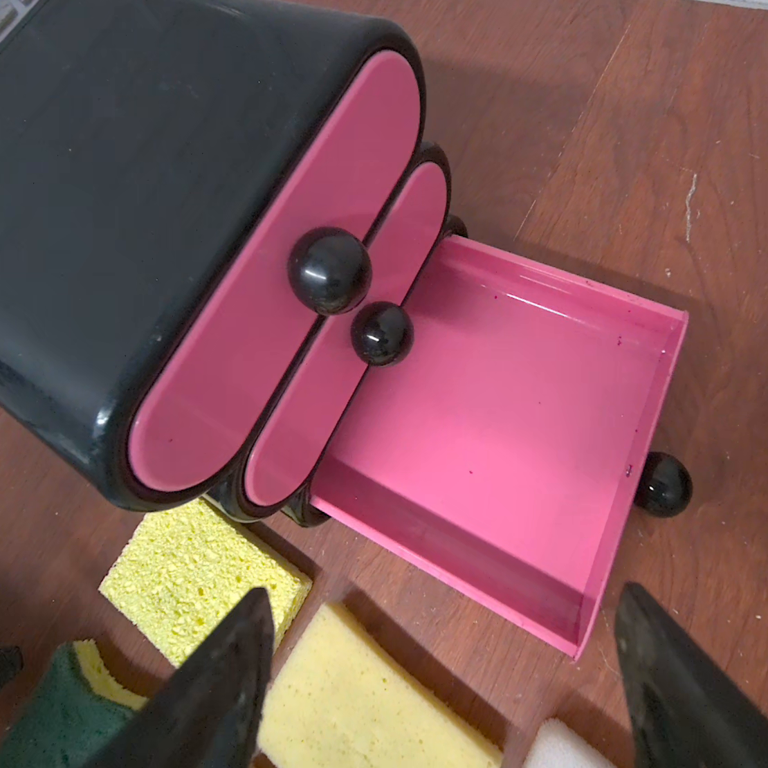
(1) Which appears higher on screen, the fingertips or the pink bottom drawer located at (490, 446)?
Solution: The pink bottom drawer located at (490, 446)
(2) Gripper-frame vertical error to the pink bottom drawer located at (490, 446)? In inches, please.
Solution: Down 3.5 in
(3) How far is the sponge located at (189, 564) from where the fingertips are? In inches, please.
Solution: 10.3 in
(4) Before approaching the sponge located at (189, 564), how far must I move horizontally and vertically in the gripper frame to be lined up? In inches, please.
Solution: Left 6.3 in / down 6.0 in
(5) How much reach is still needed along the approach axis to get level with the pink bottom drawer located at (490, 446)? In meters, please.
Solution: 0.167 m
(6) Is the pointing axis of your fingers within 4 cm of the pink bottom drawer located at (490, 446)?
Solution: No
